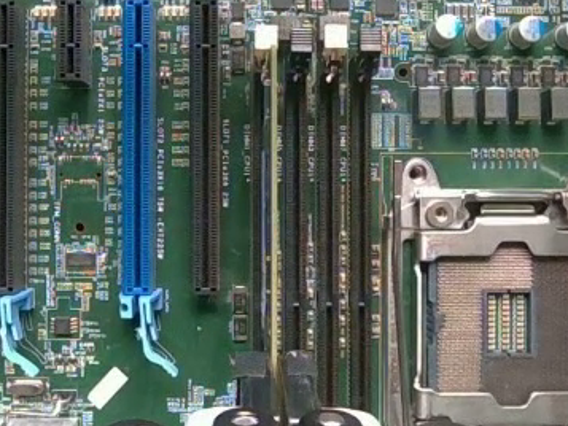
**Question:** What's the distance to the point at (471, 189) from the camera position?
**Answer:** 8.2 inches.

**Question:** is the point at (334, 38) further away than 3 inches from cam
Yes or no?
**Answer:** Yes.

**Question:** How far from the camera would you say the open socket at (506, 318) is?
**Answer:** 8.2 inches.

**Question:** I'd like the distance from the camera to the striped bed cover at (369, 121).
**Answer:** Striped bed cover not visible.

